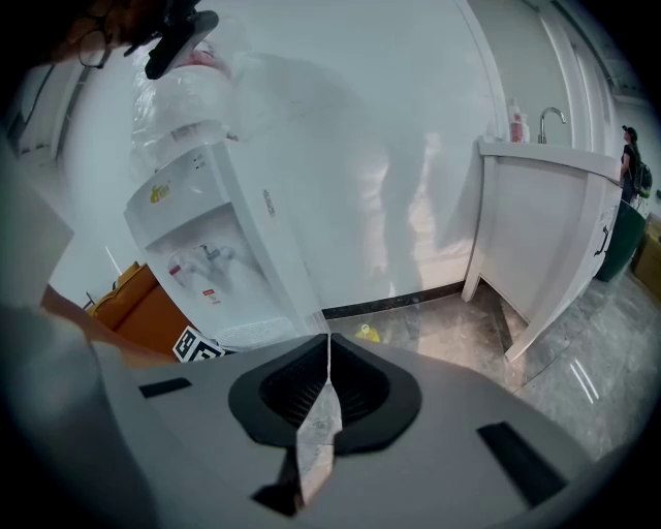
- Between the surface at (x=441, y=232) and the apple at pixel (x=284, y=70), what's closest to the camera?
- not in view
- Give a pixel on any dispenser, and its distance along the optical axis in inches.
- (x=223, y=248), 9.9 inches
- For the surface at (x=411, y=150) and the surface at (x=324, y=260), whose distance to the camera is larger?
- the surface at (x=324, y=260)
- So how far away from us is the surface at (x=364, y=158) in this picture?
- 17.5 inches
